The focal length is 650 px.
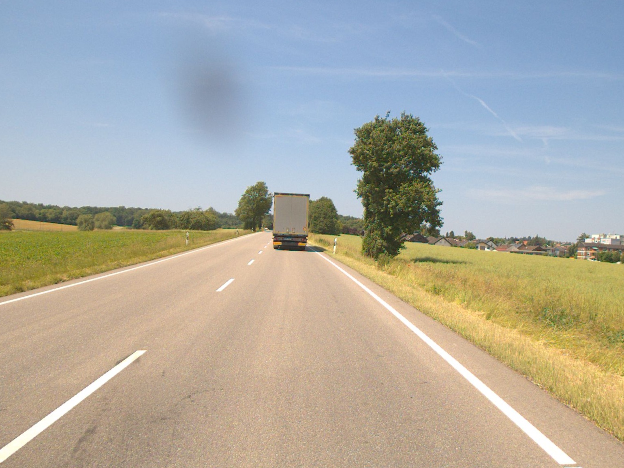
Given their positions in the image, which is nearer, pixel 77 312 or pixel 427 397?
pixel 427 397

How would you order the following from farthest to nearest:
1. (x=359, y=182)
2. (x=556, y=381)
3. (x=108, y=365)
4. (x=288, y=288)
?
(x=359, y=182)
(x=288, y=288)
(x=108, y=365)
(x=556, y=381)

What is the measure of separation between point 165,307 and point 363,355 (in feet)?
19.2

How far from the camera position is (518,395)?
613 cm

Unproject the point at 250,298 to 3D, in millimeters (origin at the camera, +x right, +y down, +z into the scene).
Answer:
(-1391, 1373, 14781)

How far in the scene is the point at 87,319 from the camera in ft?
36.4

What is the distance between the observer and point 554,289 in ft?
74.8

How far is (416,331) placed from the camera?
32.9 feet

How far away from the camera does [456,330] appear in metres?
10.4

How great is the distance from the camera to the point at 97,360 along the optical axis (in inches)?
304

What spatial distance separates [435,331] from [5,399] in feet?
20.3

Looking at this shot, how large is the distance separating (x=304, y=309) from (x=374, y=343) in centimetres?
385

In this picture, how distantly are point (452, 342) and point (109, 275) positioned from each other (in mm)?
14212

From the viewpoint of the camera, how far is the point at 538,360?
7634 millimetres

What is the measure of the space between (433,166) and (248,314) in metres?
32.9

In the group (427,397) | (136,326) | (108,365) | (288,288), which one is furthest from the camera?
(288,288)

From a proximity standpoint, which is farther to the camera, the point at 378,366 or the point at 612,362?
the point at 612,362

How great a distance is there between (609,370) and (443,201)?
35072mm

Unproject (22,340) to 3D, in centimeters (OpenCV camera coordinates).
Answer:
(-393, 138, 903)

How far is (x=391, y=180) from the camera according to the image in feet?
140

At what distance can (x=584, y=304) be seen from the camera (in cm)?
1724

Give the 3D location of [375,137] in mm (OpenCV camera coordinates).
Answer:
(4090, -5842, 41621)

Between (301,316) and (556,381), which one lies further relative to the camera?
(301,316)
